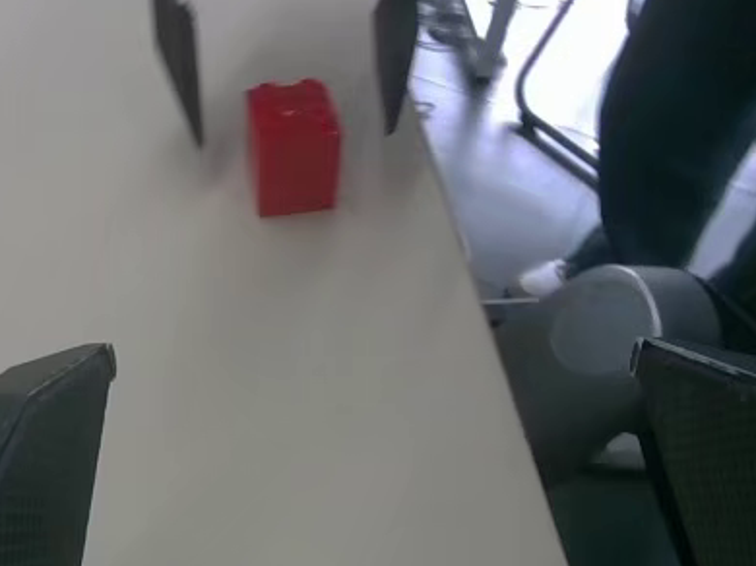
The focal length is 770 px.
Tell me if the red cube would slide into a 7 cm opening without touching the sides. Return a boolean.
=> True
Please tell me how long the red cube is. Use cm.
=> 4.8
